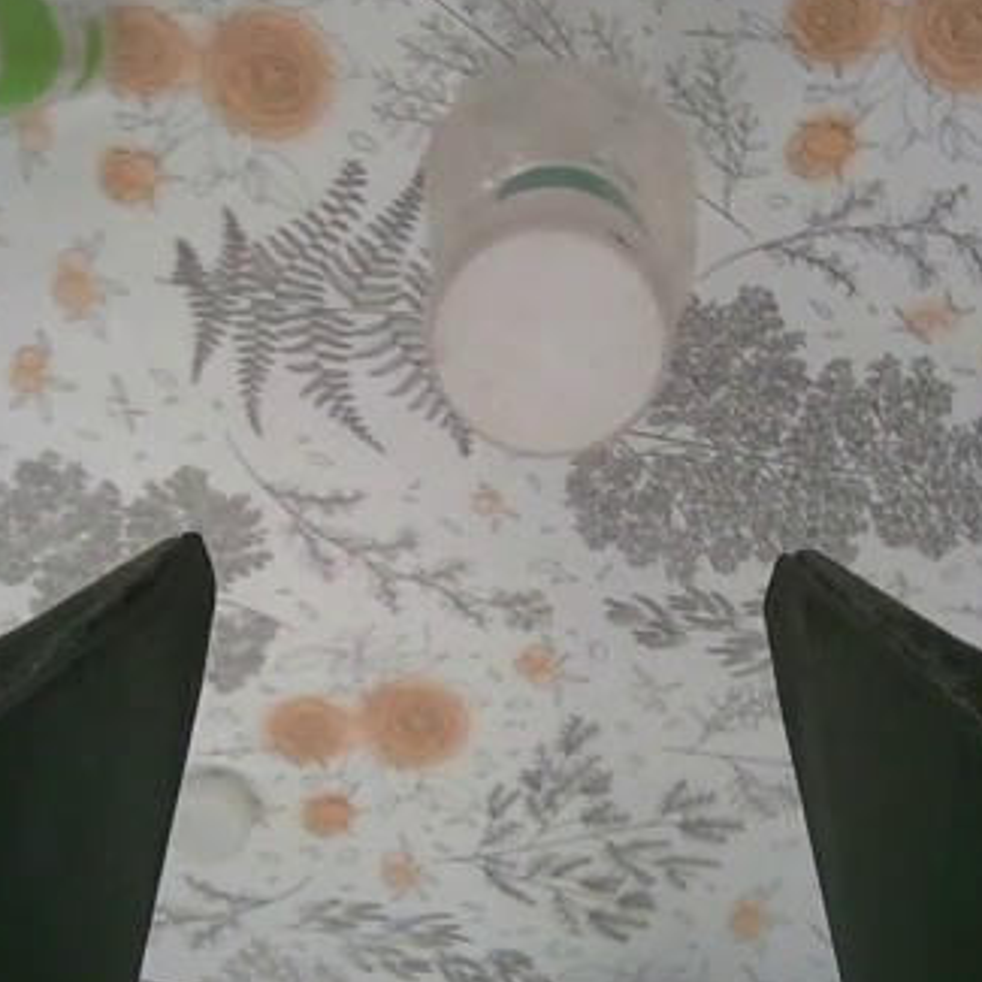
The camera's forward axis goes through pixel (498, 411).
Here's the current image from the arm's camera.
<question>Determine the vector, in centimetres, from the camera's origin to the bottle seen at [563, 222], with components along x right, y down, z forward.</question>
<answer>(1.0, -2.9, 18.0)</answer>
